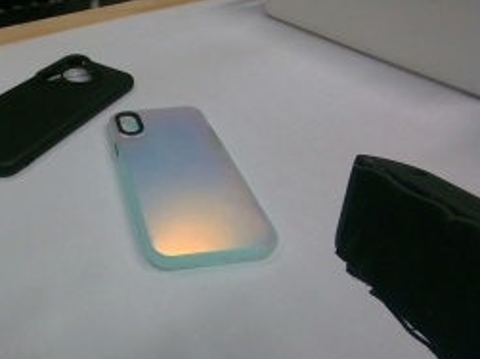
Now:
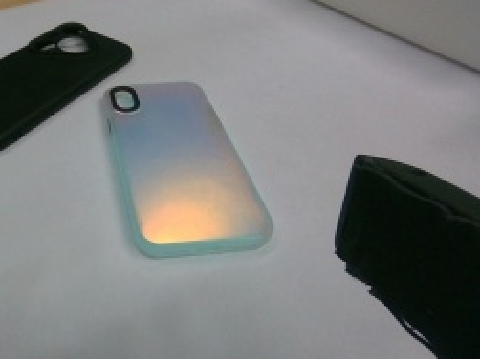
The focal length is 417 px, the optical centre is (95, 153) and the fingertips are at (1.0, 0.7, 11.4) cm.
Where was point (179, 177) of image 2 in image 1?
[186, 194]
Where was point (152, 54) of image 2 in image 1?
[153, 82]
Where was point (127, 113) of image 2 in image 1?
[132, 136]
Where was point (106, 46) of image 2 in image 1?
[108, 76]
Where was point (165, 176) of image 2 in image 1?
[172, 193]
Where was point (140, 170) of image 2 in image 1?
[148, 189]
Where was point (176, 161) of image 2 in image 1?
[182, 179]
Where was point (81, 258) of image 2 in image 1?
[95, 272]
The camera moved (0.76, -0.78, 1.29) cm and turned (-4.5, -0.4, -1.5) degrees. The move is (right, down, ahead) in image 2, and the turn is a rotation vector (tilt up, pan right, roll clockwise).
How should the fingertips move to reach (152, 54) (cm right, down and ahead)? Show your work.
In image 1: (153, 82)
Lens distortion: small
Without the rotation = (153, 82) rotated by (4.5, 0.4, 1.5) degrees = (159, 49)
Shift in x = 159 - 152 = 7 px, too small to triangulate
Estimated depth ~ 36.3 cm
Right of the camera = (x - centre x) * depth / focal length = (152 - 95) * 36.3 / 417 = 5.0 cm
Down from the camera = (y - centre y) * depth / focal length = (54 - 153) * 36.3 / 417 = -8.6 cm
From the fingertips = (right, down, depth) - fingertips = (5.0, -8.6, 36.3) - (1.0, 0.7, 11.4) = (4.0, -9.3, 24.9) cm
Between the fingers? no
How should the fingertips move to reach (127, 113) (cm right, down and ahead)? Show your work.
In image 1: (132, 136)
Lens distortion: small
Without the rotation = (132, 136) rotated by (4.5, 0.4, 1.5) degrees = (136, 104)
Shift in x = 136 - 127 = 9 px, too small to triangulate
Estimated depth ~ 28.4 cm
Right of the camera = (x - centre x) * depth / focal length = (127 - 95) * 28.4 / 417 = 2.2 cm
Down from the camera = (y - centre y) * depth / focal length = (113 - 153) * 28.4 / 417 = -2.7 cm
From the fingertips = (right, down, depth) - fingertips = (2.2, -2.7, 28.4) - (1.0, 0.7, 11.4) = (1.2, -3.4, 17.0) cm
Between the fingers? no
